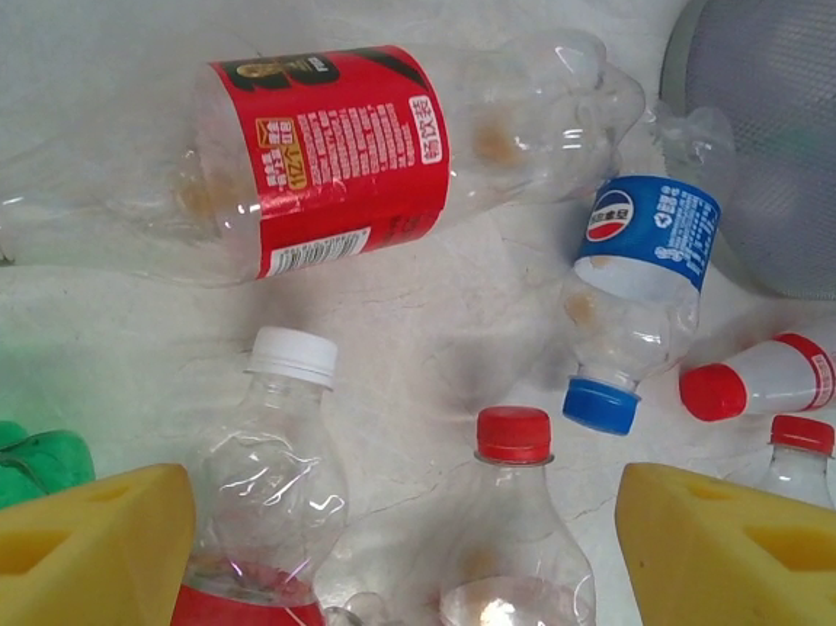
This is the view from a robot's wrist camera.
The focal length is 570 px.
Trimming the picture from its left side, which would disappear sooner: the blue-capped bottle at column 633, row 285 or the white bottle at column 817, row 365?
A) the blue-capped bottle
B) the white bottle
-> A
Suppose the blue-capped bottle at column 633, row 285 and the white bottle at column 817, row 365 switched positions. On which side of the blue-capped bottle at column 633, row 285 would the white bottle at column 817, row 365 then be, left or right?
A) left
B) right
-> A
